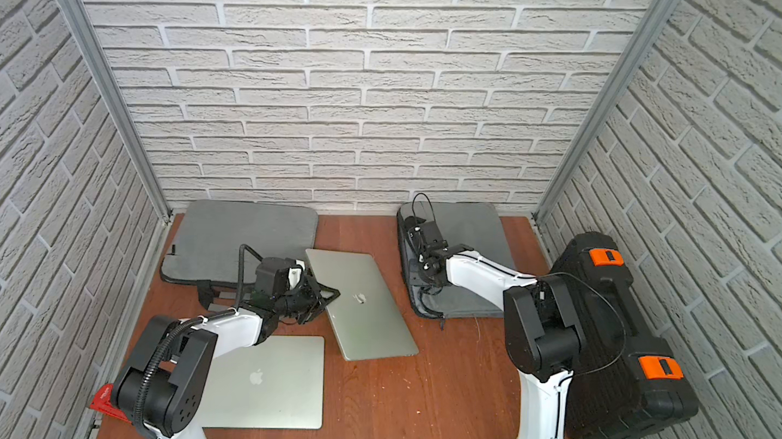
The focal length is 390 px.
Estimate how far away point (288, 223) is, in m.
1.183
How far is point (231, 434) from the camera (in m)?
0.826
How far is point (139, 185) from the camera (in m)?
1.130
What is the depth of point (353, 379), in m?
0.902
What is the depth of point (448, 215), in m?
1.208
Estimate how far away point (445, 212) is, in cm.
121.9
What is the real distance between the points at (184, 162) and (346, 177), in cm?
46.6
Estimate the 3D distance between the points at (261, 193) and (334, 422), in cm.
70.2
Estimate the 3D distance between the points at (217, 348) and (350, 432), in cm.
41.7
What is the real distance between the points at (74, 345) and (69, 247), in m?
0.212
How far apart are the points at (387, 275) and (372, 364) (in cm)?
25.9
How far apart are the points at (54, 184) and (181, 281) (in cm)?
37.5
